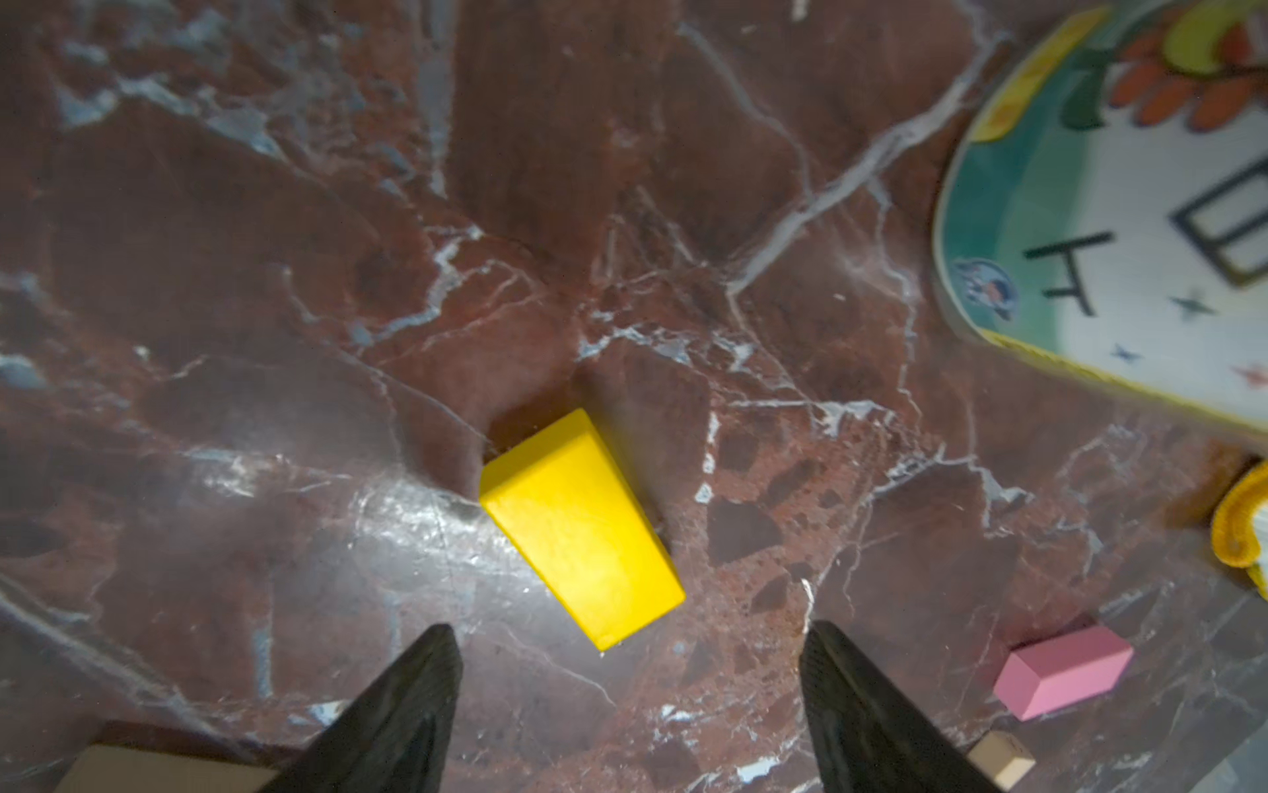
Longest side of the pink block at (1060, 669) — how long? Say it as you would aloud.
seven centimetres
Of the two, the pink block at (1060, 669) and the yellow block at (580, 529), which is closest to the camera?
the yellow block
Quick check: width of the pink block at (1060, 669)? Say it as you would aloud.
three centimetres
